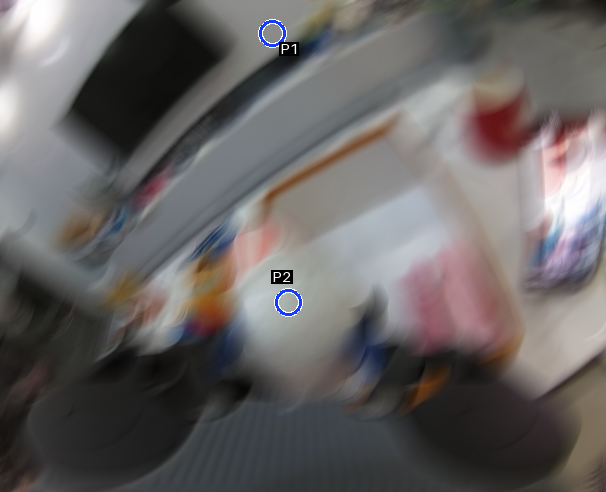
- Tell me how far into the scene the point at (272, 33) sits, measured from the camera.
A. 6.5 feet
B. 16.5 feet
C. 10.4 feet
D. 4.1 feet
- D. 4.1 feet
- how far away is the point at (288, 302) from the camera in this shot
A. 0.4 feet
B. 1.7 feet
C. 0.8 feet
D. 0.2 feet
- A. 0.4 feet
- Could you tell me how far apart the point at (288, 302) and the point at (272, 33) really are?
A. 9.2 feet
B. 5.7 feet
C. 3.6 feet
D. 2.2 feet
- B. 5.7 feet
